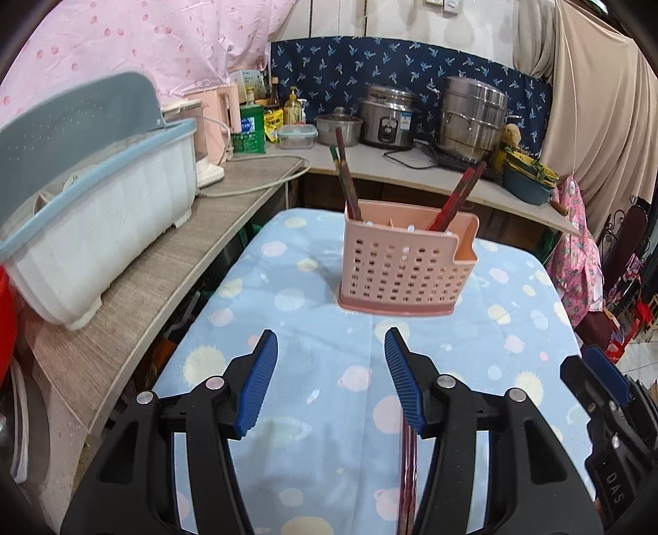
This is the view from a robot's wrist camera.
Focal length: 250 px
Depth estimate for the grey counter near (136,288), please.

I'd say 28.8 cm.

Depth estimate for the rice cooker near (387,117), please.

I'd say 82.5 cm.

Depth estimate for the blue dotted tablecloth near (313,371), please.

I'd say 29.1 cm.

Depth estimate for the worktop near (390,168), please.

I'd say 74.2 cm.

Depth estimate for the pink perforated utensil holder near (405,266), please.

I'd say 30.2 cm.

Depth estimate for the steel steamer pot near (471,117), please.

I'd say 66.7 cm.

